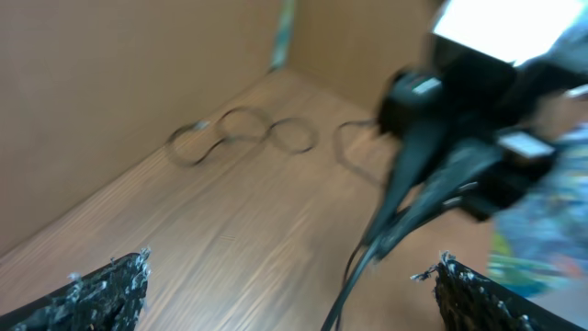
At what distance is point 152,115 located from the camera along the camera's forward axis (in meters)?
0.665

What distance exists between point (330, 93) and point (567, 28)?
0.938 m

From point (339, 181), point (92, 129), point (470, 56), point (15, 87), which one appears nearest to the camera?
point (470, 56)

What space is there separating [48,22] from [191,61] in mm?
296

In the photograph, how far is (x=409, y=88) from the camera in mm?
178

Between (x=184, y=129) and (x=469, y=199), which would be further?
(x=184, y=129)

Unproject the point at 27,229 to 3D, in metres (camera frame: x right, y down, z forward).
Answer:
(-0.488, 0.115, 0.538)

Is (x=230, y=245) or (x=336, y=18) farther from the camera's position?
(x=336, y=18)

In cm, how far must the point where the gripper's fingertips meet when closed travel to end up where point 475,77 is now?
12.6

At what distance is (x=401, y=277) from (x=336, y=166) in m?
0.314

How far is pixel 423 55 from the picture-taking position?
0.800 metres

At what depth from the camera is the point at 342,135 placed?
896 mm

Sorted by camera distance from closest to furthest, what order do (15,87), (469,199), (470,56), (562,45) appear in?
(562,45) < (470,56) < (469,199) < (15,87)

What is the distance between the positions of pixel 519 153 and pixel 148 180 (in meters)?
0.686

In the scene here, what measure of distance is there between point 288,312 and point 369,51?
0.725m

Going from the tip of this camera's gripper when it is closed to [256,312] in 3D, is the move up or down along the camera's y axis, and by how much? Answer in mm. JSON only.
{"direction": "down", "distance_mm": 232}

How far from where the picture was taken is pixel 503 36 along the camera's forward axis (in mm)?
117

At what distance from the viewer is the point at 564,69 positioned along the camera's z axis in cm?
11.1

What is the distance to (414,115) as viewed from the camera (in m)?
0.172

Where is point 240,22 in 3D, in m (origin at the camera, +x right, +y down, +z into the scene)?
(-0.140, -0.365, 0.757)

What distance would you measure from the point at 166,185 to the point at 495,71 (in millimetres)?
669

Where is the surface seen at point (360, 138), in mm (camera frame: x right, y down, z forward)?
(197, -84, 902)

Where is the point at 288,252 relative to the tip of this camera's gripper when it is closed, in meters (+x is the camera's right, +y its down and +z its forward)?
(-0.012, 0.147, 0.532)

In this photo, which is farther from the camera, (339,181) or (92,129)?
(339,181)

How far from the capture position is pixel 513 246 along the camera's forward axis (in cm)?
102.9

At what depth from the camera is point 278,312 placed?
54.8 cm

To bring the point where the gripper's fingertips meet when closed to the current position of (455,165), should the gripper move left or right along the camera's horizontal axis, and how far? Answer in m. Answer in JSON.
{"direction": "right", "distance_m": 0.086}
